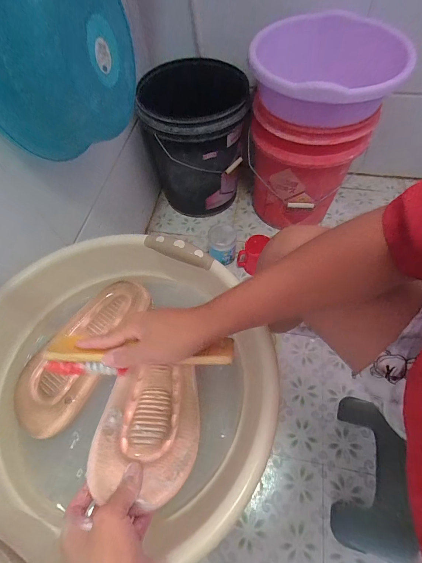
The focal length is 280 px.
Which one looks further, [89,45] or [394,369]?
[89,45]

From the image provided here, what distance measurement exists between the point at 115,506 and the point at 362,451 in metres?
0.640

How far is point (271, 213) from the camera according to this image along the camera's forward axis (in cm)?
96.8

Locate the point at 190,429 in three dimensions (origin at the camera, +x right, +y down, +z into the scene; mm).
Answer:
(-23, 173, 332)

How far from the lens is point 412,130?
896 mm

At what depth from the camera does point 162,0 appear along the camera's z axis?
877mm

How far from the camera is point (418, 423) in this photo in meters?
0.243

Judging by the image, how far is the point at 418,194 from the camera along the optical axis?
245 mm

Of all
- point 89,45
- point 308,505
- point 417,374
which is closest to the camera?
point 417,374

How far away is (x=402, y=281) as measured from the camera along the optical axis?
0.290 metres

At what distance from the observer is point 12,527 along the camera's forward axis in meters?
0.316

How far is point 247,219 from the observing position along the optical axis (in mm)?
1059

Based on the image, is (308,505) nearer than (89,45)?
No

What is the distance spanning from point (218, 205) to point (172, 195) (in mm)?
170

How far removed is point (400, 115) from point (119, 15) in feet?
2.685

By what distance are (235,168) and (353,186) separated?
1.645 feet

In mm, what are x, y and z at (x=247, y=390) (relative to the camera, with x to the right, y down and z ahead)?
(46, 139, 361)

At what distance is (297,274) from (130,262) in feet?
1.006

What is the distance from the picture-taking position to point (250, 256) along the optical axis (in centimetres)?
88.5

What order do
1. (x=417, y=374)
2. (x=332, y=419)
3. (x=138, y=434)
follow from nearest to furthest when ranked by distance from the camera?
(x=417, y=374) → (x=138, y=434) → (x=332, y=419)

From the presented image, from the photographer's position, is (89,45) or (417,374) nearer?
(417,374)

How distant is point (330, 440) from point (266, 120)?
0.800 metres

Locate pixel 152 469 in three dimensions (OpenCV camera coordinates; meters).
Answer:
(-0.060, 0.191, 0.289)
